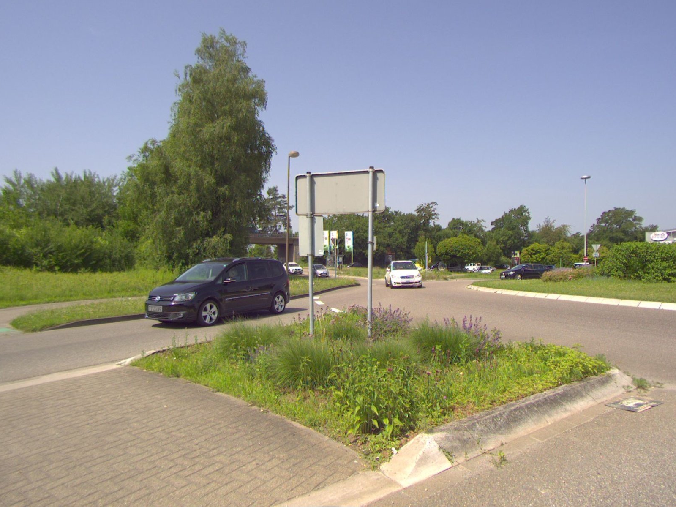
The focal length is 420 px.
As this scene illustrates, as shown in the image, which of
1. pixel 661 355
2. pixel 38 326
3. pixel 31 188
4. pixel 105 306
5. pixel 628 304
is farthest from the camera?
pixel 31 188

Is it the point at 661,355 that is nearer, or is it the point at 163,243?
the point at 661,355

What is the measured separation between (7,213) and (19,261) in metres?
14.6

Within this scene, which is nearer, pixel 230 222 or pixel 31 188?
pixel 230 222

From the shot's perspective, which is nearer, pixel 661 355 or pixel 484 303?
pixel 661 355

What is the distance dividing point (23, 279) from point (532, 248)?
64191 mm

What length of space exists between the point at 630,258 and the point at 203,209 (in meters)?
26.2

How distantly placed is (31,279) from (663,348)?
918 inches

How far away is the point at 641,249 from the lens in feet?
59.9

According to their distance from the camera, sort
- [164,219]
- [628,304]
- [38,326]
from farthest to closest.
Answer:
[164,219] > [628,304] > [38,326]

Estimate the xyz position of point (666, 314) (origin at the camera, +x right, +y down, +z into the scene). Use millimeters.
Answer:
(7498, 1336, 9596)

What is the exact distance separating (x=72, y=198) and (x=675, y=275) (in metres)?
73.2

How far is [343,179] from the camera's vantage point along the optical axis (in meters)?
7.80

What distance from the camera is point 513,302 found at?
12.7 metres

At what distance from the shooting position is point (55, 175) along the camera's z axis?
62.1m

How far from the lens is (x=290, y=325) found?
8981 mm

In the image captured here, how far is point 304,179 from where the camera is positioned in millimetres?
7944

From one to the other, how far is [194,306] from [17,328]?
4.17 meters

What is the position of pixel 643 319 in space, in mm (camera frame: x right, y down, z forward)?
(6653, 1389, 9158)

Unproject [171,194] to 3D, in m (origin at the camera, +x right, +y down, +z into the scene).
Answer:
(-12.14, -4.13, 30.10)

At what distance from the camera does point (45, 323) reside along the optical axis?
9951 mm

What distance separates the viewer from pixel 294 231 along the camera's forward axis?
785cm

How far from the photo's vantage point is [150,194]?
104 feet
